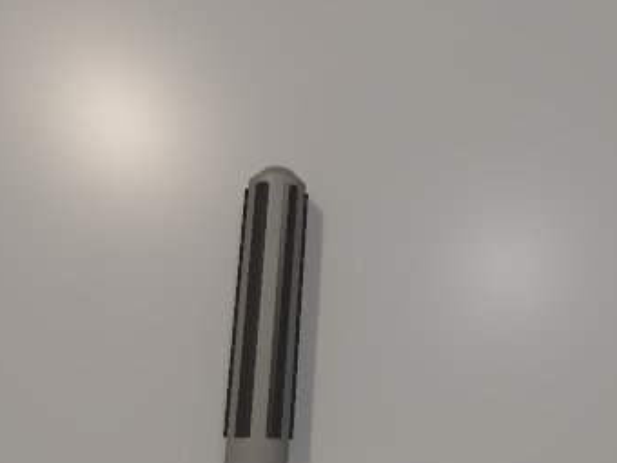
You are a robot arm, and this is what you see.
Operator: How far into the scene is the spot at [340, 298], counting from the camera? Report lengths in inches. Answer in JSON.
Robot: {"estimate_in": 6.2}
Operator: What depth would a depth sensor at the camera report for the screwdriver @ [264, 369]? Report lengths in inches. Answer in JSON.
Robot: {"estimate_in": 5.5}
Operator: Farther one, the spot at [73, 53] or the spot at [596, 304]? Answer in JSON.
Robot: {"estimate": "spot at [73, 53]"}
